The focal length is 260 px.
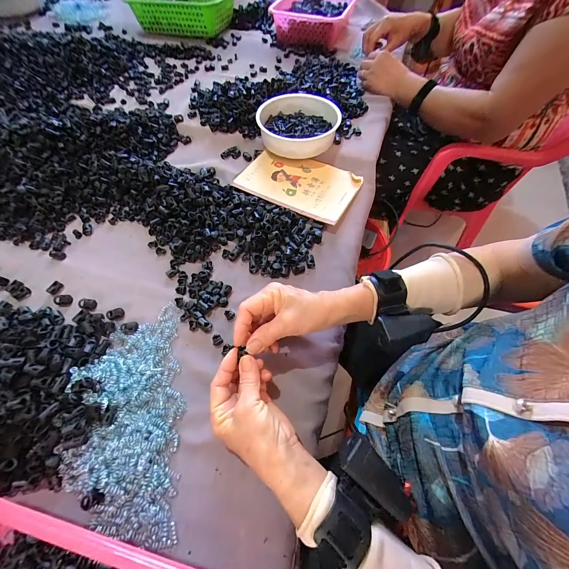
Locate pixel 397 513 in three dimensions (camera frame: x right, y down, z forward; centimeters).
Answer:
(9.7, 19.6, 22.3)

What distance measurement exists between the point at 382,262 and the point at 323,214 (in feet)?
0.998

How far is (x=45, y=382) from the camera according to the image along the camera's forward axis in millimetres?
285

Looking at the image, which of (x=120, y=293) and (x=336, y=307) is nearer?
(x=336, y=307)

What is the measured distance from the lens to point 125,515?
0.834 ft

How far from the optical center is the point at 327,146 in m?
0.506

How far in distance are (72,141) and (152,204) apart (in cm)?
21.6

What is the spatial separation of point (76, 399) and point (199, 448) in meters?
0.145

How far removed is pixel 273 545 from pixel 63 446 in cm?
23.1

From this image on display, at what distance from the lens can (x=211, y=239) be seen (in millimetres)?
420

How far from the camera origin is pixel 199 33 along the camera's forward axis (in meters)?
0.778

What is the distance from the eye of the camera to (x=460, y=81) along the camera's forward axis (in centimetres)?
61.2

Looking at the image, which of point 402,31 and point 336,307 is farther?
point 402,31

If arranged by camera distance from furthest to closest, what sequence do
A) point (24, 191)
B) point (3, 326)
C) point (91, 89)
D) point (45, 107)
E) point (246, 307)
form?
point (91, 89) > point (45, 107) > point (24, 191) > point (3, 326) > point (246, 307)

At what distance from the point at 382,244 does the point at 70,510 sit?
0.701 m

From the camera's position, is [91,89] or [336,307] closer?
[336,307]

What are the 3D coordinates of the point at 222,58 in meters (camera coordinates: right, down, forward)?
(-0.174, -0.629, 0.726)

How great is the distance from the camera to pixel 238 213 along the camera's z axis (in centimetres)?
43.4

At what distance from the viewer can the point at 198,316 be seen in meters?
0.354

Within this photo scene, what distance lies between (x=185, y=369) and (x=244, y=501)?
155 mm

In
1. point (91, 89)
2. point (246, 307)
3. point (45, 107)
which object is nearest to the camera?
point (246, 307)

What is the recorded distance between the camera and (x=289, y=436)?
24.6 centimetres

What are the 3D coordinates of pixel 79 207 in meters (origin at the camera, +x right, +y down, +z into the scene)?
(-0.360, -0.135, 0.458)
